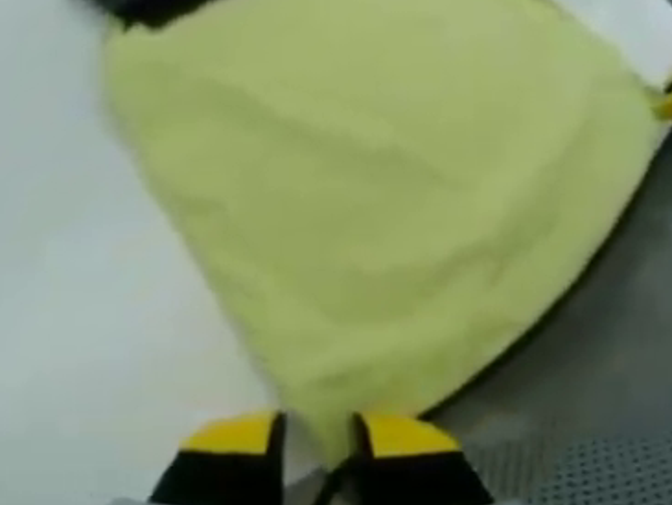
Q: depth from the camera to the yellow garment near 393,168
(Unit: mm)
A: ~153 millimeters
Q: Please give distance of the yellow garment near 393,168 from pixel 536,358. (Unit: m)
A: ~0.102 meters
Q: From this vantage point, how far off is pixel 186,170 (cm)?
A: ~14.3 centimeters
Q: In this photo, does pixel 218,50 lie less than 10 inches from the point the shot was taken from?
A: yes
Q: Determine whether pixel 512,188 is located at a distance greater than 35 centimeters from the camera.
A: no
